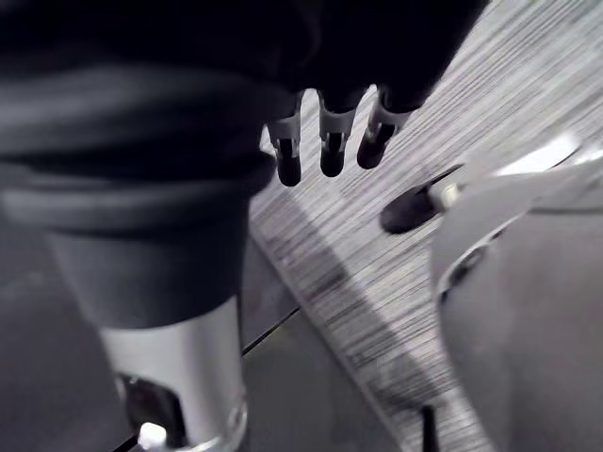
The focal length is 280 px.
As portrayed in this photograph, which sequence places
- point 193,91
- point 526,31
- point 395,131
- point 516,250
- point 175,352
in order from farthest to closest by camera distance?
point 526,31, point 395,131, point 516,250, point 175,352, point 193,91

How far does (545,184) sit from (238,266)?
0.15 meters

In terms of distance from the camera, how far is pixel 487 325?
0.10m

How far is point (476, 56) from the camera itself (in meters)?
0.52

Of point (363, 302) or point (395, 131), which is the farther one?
point (363, 302)

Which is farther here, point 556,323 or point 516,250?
point 516,250

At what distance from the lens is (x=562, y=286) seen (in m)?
0.08

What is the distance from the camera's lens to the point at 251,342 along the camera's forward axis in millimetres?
286

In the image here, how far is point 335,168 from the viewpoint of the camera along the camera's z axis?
0.625ft

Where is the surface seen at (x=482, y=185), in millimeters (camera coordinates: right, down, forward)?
(141, -38, 213)

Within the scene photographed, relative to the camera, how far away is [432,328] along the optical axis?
1.881ft

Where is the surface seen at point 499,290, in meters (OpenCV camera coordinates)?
(0.074, 0.019, 0.103)

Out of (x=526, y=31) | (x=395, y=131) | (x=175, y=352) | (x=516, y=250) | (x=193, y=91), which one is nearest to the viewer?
(x=193, y=91)

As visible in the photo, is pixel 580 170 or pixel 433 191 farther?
pixel 433 191

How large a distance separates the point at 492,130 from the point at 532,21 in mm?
189

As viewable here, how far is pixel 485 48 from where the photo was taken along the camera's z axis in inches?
20.01

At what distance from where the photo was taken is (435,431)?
54.5 cm

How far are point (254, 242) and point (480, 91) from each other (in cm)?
48.8

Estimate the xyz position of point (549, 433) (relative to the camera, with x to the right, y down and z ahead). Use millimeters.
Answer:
(63, 49, 69)

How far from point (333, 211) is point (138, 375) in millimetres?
591

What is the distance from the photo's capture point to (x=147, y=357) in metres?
0.06

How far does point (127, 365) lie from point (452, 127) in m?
0.63

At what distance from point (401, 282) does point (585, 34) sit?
0.52m
